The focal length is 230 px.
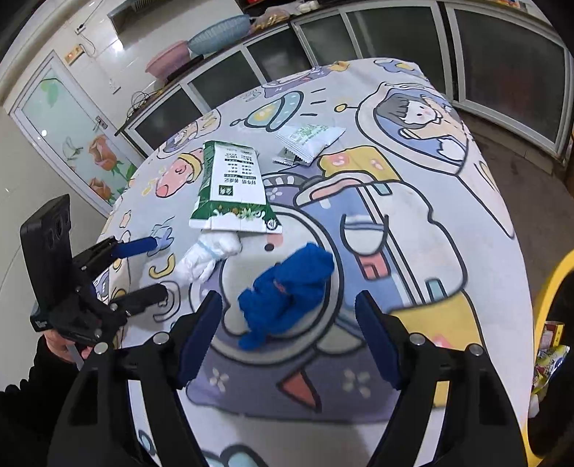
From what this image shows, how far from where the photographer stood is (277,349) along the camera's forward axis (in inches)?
6.01

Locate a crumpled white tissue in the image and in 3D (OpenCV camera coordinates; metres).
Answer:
[210,254], at (-0.074, 0.020, 0.207)

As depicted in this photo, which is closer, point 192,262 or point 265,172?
point 192,262

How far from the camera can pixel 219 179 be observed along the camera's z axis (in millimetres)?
212

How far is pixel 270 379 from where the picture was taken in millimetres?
139

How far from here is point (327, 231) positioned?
0.643ft

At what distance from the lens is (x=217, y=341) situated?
0.176m

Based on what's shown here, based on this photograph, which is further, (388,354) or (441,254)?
(441,254)

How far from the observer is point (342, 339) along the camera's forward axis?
13.8 cm

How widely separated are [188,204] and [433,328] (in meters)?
0.342

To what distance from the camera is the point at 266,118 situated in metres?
0.390

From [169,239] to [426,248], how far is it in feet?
1.031

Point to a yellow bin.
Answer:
(551, 289)

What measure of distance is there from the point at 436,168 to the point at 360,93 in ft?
0.726

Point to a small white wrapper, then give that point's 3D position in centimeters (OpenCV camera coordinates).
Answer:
(310, 137), at (2.7, -11.1, 24.3)

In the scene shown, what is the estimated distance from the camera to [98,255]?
7.23 inches

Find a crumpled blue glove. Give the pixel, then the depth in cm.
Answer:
(286, 291), 15.2 cm

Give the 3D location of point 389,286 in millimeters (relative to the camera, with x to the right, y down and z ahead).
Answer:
(73, 37, 145)

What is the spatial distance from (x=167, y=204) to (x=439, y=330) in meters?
0.421

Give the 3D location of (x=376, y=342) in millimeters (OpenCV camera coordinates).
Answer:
(38, 46, 82)

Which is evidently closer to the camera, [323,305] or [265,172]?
[323,305]
